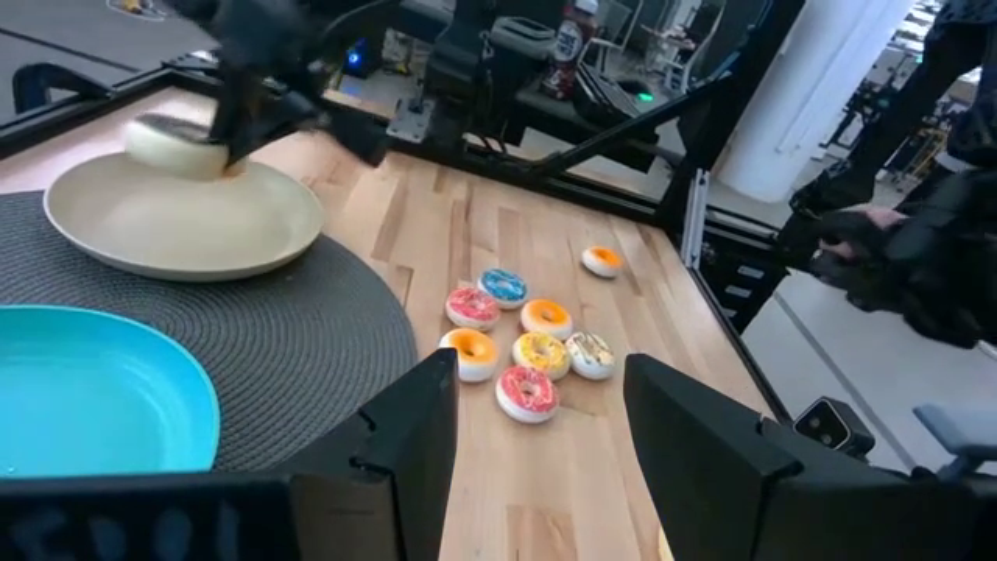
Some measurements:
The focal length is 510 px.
Measure the width of the tiny donut near [524, 387] from the image. [centimeters] -> 4.5 cm
If I'm looking through this camera, how far away is the pink-frosted donut near [472, 306] in centimeters? -> 43.4 cm
What is the depth value of the round beige plate near [172, 228] in centimeters? -> 40.7 cm
Depth to the tiny donut near [524, 387], please. [centimeters] -> 37.0 cm
Estimate the real-world distance between the pink-frosted donut near [472, 306] and the tiny donut near [524, 387]. [centimeters] -> 9.5 cm
